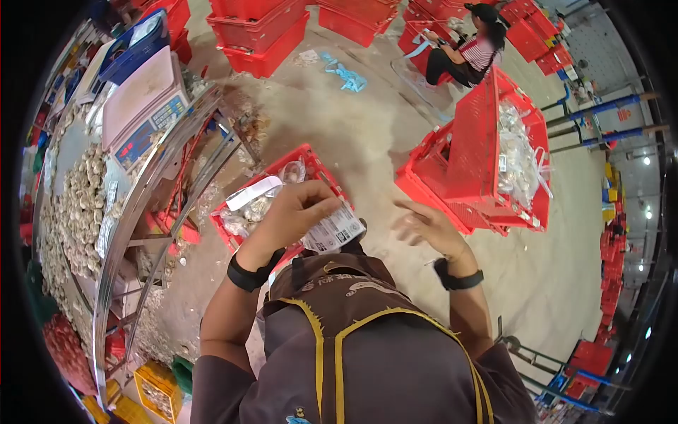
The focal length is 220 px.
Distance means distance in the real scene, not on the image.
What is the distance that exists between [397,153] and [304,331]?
59.83 inches

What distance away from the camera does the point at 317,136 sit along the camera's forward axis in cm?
144.7

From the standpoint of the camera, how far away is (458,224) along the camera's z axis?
126.6cm

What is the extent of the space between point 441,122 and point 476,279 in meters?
1.737

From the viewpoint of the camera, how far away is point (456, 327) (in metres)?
0.351

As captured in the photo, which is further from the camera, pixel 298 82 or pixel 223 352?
pixel 298 82

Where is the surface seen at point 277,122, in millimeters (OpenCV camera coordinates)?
(-507, -616, 1331)

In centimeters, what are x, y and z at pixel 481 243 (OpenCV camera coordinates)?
(119.4, 27.7, 172.5)

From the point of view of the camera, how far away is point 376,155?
1510mm

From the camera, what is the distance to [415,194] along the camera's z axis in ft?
4.266

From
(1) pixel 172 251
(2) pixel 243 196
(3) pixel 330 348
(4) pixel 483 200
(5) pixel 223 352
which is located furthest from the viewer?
(1) pixel 172 251

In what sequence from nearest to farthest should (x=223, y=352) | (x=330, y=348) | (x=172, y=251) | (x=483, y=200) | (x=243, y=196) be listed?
1. (x=330, y=348)
2. (x=223, y=352)
3. (x=483, y=200)
4. (x=243, y=196)
5. (x=172, y=251)

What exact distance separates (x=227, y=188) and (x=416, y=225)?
1.278 m

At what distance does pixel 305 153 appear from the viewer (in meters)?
1.052

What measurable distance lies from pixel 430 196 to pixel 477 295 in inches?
38.07

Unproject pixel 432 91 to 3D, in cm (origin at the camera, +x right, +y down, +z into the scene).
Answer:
(73.6, -111.1, 165.2)

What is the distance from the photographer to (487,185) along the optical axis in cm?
58.3

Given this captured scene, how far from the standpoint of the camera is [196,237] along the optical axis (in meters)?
1.166

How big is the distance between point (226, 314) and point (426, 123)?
1822 millimetres

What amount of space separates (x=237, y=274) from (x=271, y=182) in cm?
80.1

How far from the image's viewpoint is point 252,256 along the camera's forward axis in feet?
0.842

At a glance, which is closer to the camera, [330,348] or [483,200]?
[330,348]

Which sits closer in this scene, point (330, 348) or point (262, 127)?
point (330, 348)
